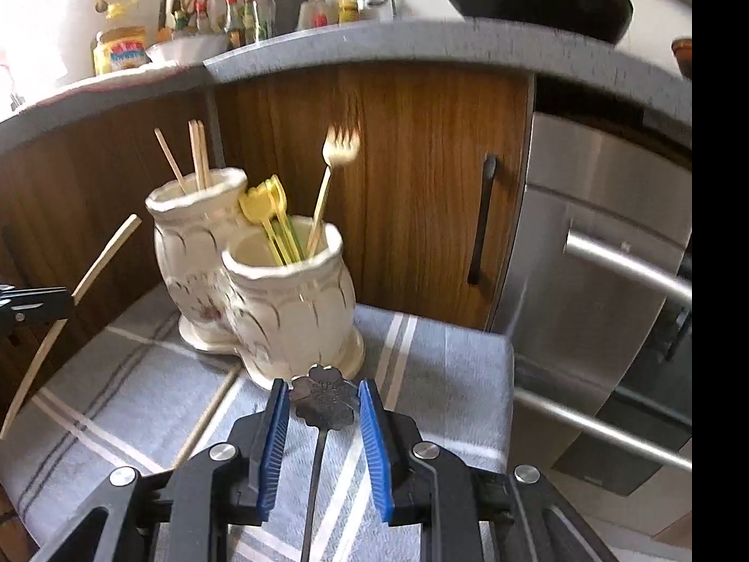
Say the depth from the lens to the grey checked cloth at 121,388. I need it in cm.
Around 25 centimeters.

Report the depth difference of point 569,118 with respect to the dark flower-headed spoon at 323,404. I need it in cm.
It's 12 centimeters farther away.

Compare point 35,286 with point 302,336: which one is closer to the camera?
It looks like point 302,336 is nearer.

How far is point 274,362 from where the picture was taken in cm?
Roughly 22 centimeters from the viewpoint.

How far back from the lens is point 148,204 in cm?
21 centimeters, roughly.

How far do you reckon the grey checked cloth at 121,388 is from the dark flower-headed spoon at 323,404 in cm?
I get 25 centimeters.

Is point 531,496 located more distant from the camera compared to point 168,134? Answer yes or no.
No

